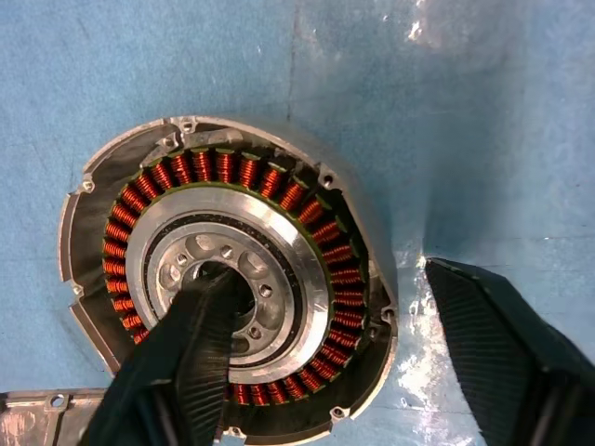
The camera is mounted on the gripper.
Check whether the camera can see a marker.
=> nope
I'd like the distance from the camera to the motor housing at 275,249.
=> Depth: 9.3 centimetres.
Which of the spot at pixel 330,406 and the spot at pixel 565,353 is the camera farther from?
=> the spot at pixel 330,406
